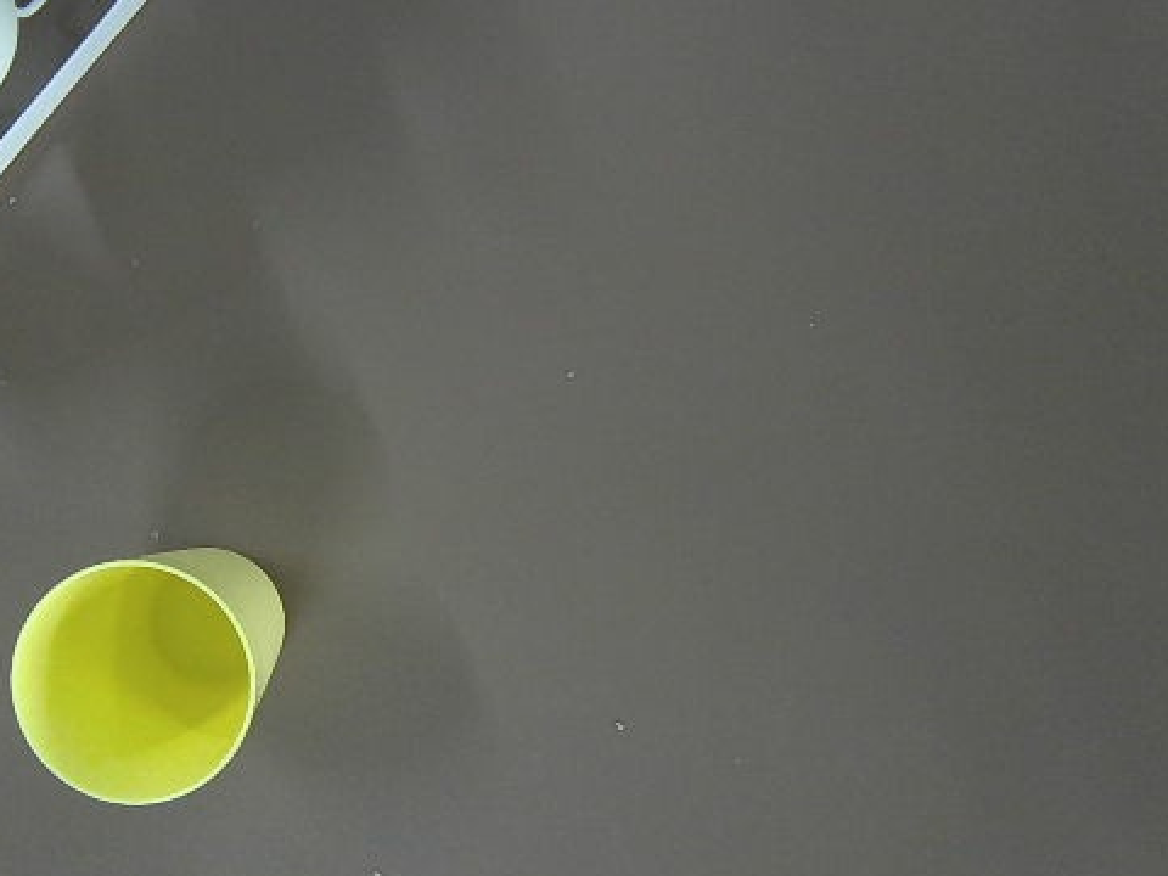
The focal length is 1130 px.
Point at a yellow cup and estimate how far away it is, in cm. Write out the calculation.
Position in the image: (142, 665)
Endpoints: (27, 620), (253, 711)
Apparent span = √((253 - 27)² + (711 - 620)²) = 244 px
Physical span ≈ 8.3 cm
Distance = focal length × physical span / apparent span = 1130 × 8.3 / 244 = 38.4 cm
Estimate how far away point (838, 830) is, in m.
0.420
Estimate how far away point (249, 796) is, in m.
0.426
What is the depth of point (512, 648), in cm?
42.1
